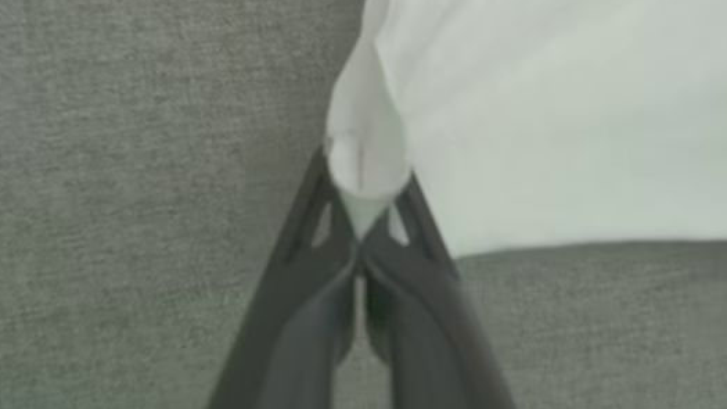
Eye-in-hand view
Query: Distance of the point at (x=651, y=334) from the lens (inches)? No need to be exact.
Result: about 6 in
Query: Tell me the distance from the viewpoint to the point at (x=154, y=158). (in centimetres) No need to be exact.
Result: about 13 cm
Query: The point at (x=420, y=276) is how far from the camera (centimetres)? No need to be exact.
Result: about 8 cm
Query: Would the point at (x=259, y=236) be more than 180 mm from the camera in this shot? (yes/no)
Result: no
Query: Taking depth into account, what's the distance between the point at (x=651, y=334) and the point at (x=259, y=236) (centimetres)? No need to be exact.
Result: about 9 cm
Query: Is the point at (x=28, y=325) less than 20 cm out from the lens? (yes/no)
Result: yes
